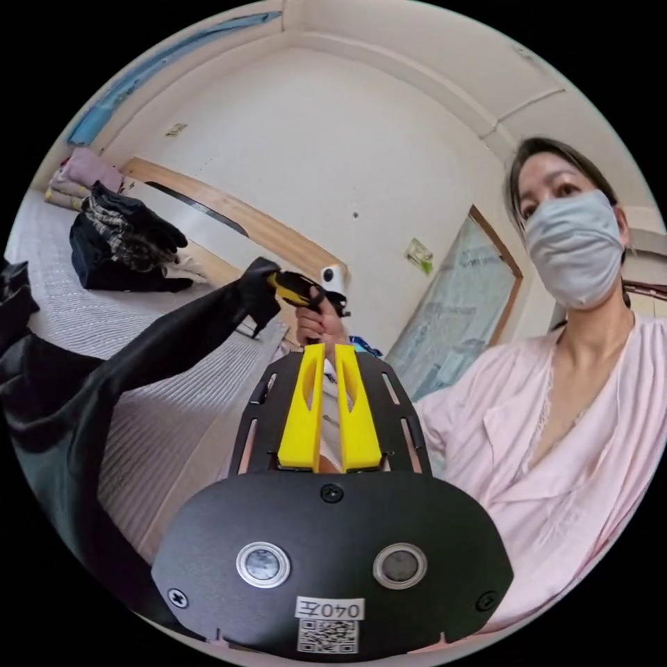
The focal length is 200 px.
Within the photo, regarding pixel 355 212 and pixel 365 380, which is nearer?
pixel 365 380

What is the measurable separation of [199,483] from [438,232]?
1580 mm

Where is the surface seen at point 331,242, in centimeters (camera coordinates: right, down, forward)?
(-4.0, -55.7, 104.7)

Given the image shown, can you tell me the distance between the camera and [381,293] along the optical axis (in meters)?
1.180

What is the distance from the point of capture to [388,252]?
1.119 metres

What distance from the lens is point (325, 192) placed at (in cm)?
96.5

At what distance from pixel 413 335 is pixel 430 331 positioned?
0.145 meters

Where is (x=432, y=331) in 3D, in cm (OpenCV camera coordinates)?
(71.0, -6.0, 137.1)

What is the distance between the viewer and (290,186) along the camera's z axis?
3.024ft

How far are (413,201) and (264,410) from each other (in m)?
1.439

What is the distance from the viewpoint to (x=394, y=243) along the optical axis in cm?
110.8

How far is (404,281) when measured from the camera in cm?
118.7

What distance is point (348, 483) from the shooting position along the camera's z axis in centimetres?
4.8

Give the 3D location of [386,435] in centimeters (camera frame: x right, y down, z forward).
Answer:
(1.9, 3.7, 6.8)

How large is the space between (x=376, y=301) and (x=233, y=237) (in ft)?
3.013

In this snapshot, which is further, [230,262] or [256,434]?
[230,262]

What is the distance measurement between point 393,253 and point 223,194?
1116 millimetres

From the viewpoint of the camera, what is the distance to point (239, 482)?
4.5 cm

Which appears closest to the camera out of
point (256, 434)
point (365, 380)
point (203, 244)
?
point (256, 434)

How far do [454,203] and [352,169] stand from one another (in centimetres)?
76.4

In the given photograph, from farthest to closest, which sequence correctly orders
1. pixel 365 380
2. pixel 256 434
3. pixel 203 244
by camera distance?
1. pixel 203 244
2. pixel 365 380
3. pixel 256 434

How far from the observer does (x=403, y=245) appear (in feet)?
3.673
